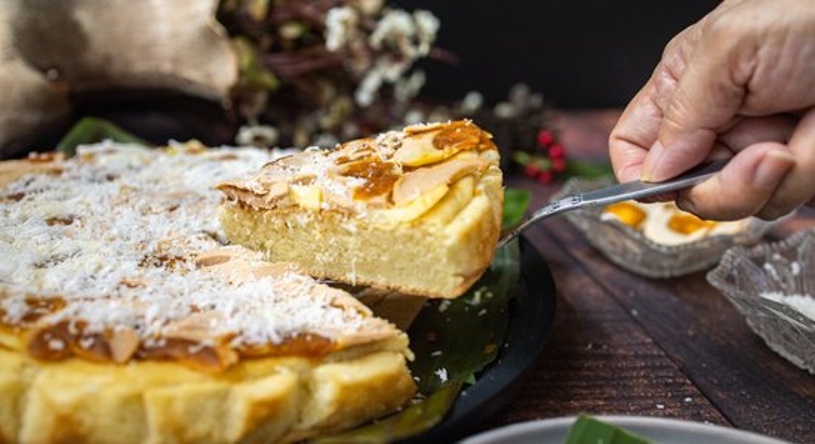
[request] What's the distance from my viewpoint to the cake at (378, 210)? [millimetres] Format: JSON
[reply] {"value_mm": 434}
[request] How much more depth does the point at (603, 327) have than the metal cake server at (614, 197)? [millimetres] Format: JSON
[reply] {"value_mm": 70}
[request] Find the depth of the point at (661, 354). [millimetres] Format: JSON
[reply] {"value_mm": 494}
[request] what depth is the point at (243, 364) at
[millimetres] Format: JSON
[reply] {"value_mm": 384}
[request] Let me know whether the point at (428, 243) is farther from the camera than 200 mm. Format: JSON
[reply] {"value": true}
